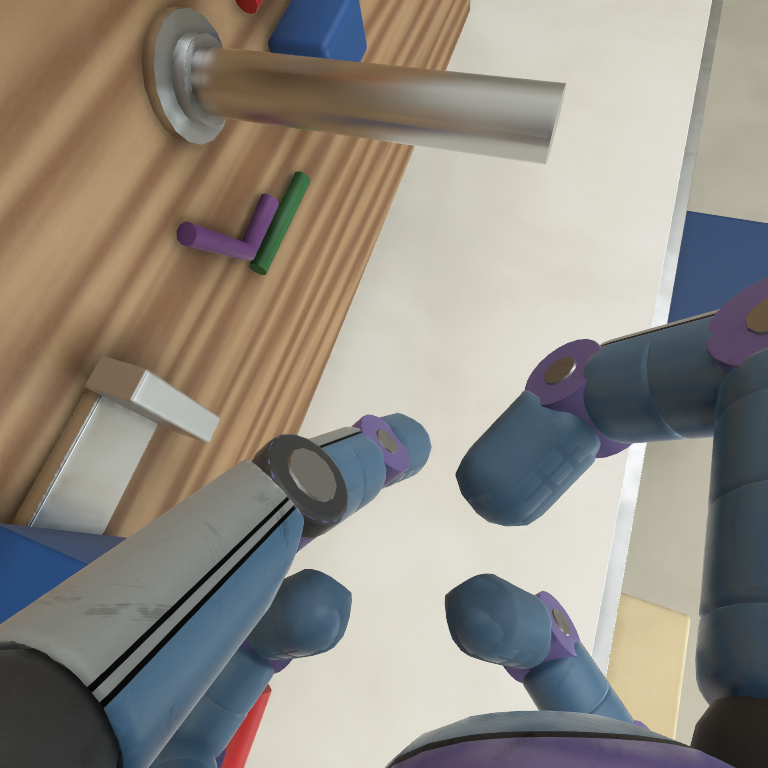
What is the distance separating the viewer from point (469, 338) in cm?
95.3

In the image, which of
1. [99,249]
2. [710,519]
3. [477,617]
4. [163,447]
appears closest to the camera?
[710,519]

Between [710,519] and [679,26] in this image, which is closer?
[710,519]

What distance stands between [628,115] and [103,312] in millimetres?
1215

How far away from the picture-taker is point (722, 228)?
1.072 m

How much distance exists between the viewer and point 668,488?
4.005ft

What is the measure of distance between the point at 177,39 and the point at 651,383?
1.020 ft

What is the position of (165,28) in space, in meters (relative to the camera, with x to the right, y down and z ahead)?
(-0.118, -0.192, 0.264)

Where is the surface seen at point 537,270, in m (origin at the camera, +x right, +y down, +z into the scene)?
(0.309, -0.229, 0.986)

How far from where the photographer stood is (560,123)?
111.4cm

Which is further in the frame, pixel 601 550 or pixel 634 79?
pixel 634 79

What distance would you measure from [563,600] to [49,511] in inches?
28.86

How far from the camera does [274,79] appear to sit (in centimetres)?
26.3

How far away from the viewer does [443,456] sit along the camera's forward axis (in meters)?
0.876

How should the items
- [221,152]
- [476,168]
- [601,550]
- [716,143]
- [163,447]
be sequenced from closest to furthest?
[221,152]
[163,447]
[601,550]
[476,168]
[716,143]

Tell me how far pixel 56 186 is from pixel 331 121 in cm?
14.2

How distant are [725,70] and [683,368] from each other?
2.217 m

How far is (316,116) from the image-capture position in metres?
0.266

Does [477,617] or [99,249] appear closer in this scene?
[477,617]

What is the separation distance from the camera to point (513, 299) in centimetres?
97.0

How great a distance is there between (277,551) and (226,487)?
0.014 metres

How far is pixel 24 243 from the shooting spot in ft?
0.759

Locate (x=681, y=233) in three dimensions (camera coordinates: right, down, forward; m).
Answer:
(0.603, -0.305, 0.992)
